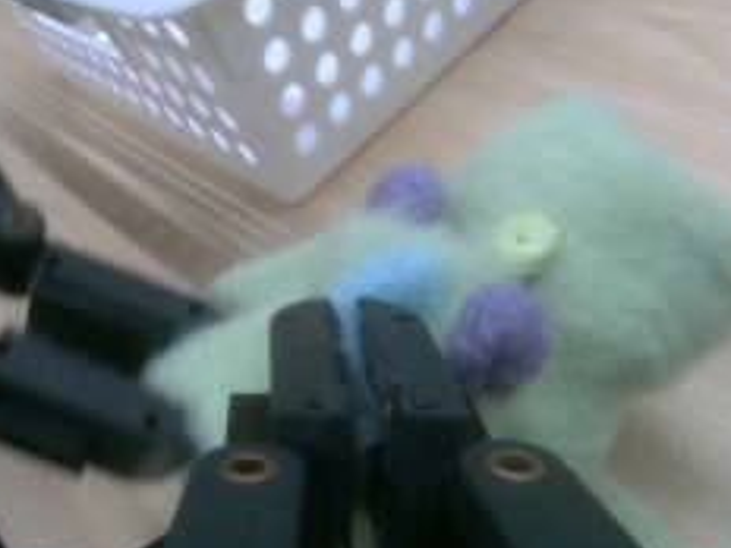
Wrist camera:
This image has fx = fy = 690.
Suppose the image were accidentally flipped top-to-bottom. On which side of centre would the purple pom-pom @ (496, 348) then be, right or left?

right

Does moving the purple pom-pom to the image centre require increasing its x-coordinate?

no

